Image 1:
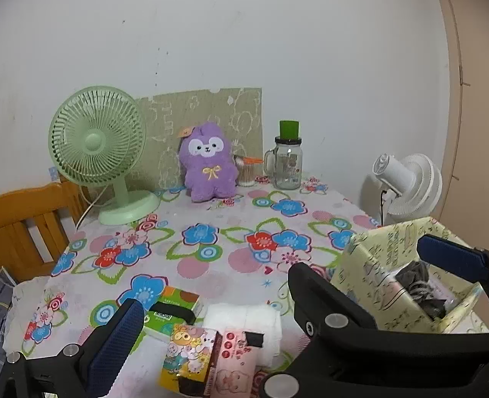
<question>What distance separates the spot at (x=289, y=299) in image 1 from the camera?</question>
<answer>29.5 cm</answer>
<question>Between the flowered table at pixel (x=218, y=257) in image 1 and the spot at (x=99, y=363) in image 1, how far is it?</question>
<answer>32.8 cm</answer>
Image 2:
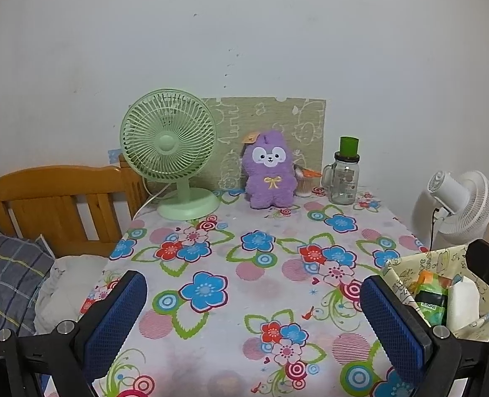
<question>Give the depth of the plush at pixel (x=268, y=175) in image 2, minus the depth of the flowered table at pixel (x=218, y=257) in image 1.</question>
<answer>28.8 cm</answer>
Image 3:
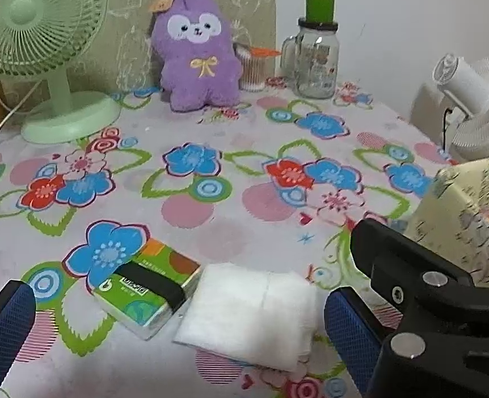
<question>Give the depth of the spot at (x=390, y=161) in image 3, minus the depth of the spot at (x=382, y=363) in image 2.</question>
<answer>19.1 cm</answer>
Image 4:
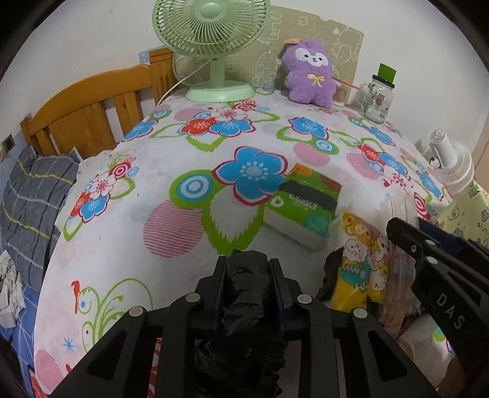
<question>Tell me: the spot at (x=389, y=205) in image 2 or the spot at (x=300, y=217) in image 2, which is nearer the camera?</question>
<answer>the spot at (x=300, y=217) in image 2</answer>
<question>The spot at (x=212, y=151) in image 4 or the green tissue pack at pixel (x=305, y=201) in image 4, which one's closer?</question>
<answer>the green tissue pack at pixel (x=305, y=201) in image 4</answer>
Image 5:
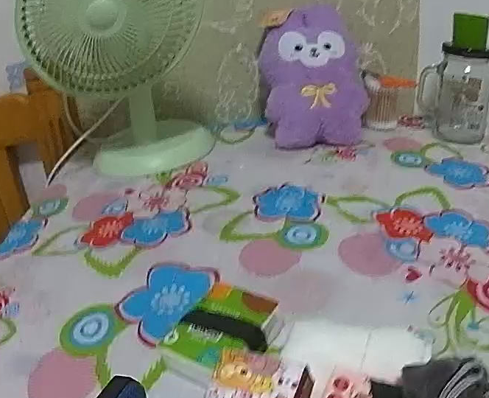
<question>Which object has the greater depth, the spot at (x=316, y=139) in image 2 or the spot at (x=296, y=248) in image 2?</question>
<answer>the spot at (x=316, y=139) in image 2</answer>
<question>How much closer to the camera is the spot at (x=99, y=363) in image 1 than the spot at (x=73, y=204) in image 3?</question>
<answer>29.5 cm</answer>
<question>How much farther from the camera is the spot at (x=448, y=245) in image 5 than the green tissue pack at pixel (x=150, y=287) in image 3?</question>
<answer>12.6 cm</answer>
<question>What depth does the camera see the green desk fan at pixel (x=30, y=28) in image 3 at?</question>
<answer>32.2 cm</answer>
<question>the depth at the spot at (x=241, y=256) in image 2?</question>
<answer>50.4 cm</answer>
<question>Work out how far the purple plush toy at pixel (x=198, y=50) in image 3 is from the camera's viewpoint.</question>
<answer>51.9 cm</answer>
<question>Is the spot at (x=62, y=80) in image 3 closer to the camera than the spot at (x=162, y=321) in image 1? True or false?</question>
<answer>false</answer>
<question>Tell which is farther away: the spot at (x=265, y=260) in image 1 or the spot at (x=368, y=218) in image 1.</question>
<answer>the spot at (x=368, y=218) in image 1</answer>
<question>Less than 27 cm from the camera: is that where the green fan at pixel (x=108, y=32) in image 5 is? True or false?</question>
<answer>false</answer>
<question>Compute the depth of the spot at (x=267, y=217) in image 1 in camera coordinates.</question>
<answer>50.7 cm</answer>
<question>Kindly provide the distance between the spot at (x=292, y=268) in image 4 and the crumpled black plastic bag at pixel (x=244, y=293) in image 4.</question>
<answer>6.8 cm</answer>
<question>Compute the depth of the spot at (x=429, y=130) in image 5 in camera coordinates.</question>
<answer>64.5 cm</answer>
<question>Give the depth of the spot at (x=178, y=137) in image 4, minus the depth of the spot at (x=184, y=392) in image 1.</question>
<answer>9.1 cm</answer>
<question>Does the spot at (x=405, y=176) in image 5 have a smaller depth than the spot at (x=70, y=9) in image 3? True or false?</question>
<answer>false</answer>
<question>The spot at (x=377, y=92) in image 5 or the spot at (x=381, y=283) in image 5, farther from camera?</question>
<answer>the spot at (x=377, y=92) in image 5</answer>
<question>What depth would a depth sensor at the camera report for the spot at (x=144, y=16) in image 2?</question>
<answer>57.3 cm</answer>
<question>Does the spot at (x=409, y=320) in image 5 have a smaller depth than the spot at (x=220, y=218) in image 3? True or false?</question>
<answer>true</answer>
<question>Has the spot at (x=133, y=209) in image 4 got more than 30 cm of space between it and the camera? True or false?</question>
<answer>false</answer>
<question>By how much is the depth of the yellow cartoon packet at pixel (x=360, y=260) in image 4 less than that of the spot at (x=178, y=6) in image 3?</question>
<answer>43.6 cm</answer>
